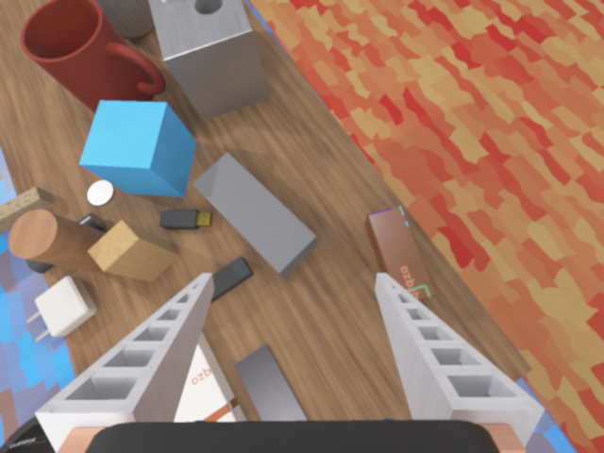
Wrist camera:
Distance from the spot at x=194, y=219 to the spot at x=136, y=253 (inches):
2.4
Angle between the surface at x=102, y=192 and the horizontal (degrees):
0
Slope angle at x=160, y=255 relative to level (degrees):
90
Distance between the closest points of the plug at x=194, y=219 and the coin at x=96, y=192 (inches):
2.3
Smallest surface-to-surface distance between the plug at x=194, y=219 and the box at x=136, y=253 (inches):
0.4
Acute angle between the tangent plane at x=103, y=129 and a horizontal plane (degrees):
0
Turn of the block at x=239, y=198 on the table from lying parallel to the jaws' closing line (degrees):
45
